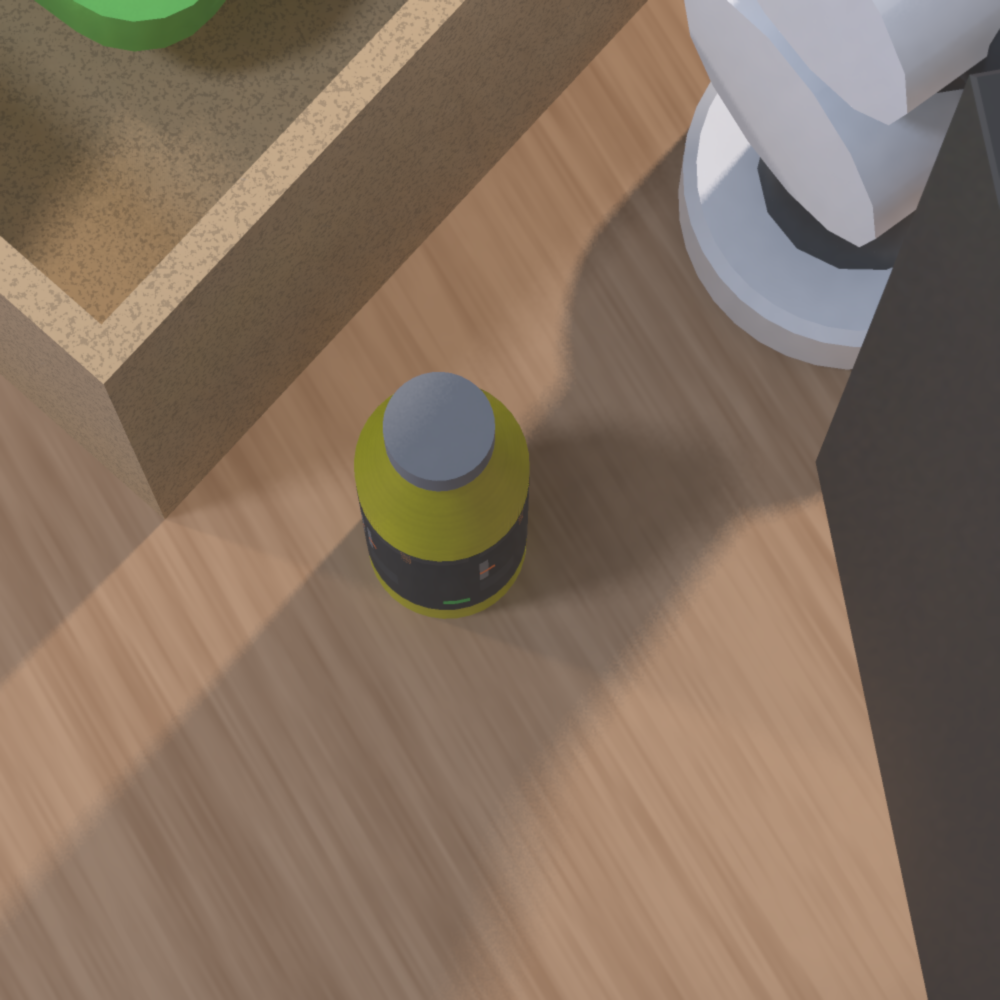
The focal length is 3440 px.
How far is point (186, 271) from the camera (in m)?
0.908
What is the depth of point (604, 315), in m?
1.081
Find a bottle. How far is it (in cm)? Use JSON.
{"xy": [443, 495], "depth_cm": 93.5}
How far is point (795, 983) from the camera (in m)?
1.037
